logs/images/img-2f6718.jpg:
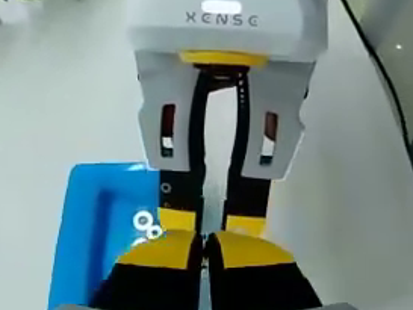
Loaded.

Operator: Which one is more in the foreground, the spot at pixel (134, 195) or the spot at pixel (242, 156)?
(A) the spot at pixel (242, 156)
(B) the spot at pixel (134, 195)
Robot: (A)
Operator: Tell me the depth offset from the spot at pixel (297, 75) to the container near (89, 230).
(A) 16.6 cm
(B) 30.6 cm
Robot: (A)
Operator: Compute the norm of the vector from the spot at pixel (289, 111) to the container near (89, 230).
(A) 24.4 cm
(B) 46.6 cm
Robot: (A)
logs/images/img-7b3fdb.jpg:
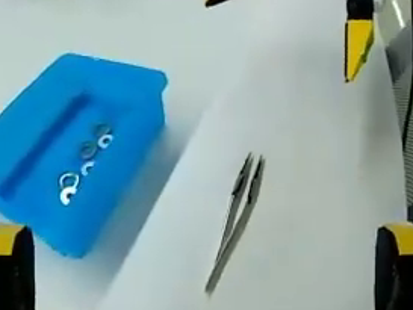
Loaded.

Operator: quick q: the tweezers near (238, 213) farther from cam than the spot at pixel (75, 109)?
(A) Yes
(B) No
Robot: (B)
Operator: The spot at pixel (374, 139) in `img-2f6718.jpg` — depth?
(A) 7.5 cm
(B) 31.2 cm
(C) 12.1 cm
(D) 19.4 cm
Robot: (B)
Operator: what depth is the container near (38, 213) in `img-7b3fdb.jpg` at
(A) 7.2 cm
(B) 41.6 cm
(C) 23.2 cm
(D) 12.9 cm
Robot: (C)
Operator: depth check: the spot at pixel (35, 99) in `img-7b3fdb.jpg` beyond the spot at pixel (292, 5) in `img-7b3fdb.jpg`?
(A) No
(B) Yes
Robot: (A)
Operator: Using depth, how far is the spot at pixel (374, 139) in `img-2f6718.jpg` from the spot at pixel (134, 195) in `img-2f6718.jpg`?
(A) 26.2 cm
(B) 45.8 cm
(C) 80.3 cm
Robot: (A)
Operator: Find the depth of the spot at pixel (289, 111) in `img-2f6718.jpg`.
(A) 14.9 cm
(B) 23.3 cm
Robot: (A)
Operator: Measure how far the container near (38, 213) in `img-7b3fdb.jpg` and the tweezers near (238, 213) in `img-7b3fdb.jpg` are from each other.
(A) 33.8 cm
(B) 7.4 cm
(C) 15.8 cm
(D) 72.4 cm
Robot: (C)
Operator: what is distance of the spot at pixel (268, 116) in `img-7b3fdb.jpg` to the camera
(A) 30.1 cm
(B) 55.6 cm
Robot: (A)
